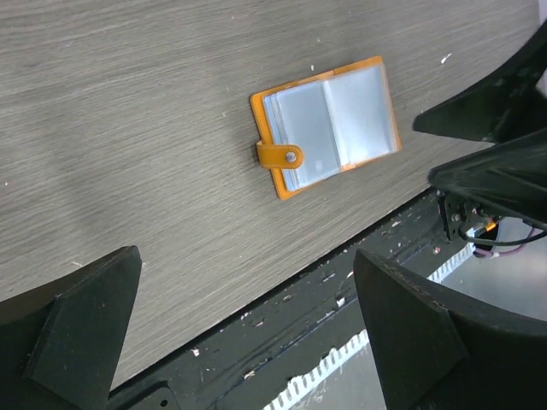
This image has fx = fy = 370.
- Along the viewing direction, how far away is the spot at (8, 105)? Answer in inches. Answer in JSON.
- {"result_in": 9.2}
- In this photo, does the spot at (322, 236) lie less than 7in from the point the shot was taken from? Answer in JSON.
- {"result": false}
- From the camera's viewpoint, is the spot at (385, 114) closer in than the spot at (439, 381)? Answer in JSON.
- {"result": false}
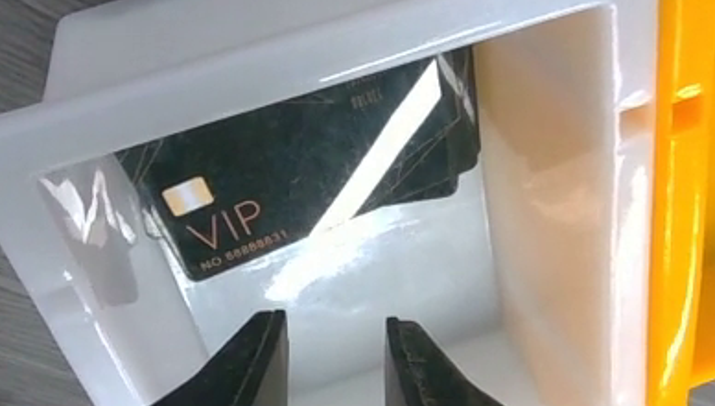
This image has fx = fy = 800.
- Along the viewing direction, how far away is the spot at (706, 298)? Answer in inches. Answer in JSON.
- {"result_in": 10.7}
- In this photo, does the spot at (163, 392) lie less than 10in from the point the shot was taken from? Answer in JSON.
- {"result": true}
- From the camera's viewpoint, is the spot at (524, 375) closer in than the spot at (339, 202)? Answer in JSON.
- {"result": false}
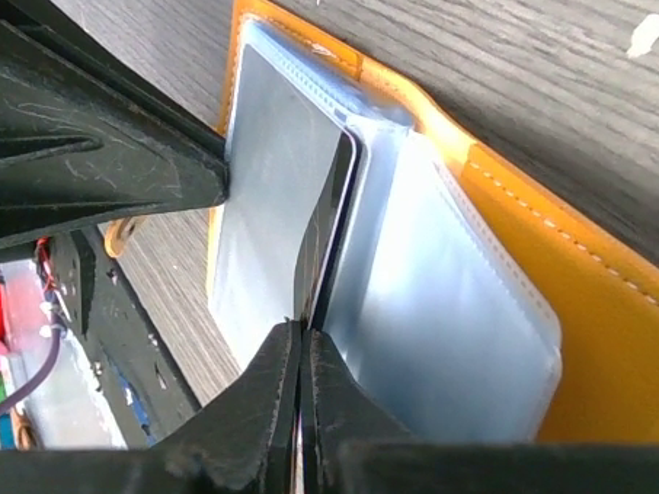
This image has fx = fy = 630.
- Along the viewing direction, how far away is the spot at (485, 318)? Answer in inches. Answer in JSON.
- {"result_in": 4.2}
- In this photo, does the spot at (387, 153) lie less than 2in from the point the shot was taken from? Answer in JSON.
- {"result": false}
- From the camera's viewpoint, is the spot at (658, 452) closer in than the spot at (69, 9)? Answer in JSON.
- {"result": true}
